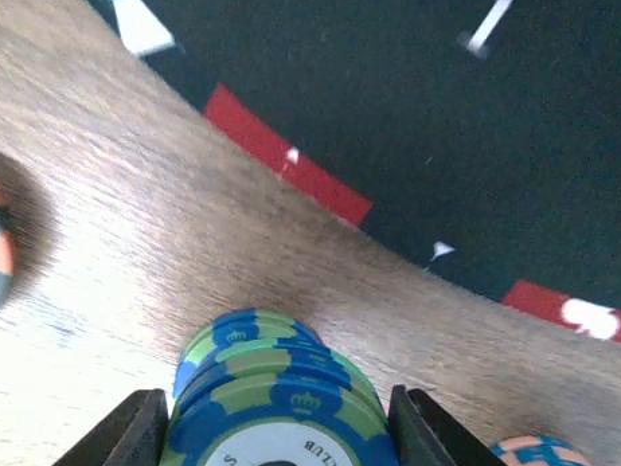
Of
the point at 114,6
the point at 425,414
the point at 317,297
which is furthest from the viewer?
the point at 317,297

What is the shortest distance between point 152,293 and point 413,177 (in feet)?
0.22

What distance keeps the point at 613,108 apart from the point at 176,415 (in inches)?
4.54

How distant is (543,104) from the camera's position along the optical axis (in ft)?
0.40

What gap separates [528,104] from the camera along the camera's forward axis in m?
0.12

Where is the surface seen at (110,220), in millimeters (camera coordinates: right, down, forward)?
(-48, -3, 121)

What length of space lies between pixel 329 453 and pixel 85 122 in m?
0.09

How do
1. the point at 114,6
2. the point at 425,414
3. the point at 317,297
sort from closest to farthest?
the point at 425,414
the point at 114,6
the point at 317,297

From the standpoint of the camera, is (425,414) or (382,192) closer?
(425,414)

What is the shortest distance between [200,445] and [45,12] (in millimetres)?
96

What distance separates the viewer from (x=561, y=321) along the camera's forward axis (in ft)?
0.44

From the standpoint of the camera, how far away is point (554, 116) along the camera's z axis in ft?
0.41

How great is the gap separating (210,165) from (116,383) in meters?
0.06

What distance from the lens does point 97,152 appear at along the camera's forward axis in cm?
11.8

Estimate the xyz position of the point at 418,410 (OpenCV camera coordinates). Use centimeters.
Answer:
(1.7, 2.7, 8.3)

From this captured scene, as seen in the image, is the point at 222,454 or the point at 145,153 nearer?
the point at 222,454

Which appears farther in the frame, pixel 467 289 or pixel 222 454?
pixel 467 289

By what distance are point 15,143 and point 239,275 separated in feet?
0.20

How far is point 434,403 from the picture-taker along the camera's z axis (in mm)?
86

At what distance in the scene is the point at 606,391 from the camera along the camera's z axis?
144 mm

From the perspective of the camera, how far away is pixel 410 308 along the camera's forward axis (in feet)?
0.44

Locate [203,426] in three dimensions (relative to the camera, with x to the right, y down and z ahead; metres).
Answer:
(-0.017, 0.030, 0.080)

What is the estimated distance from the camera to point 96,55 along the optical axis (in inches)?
4.45
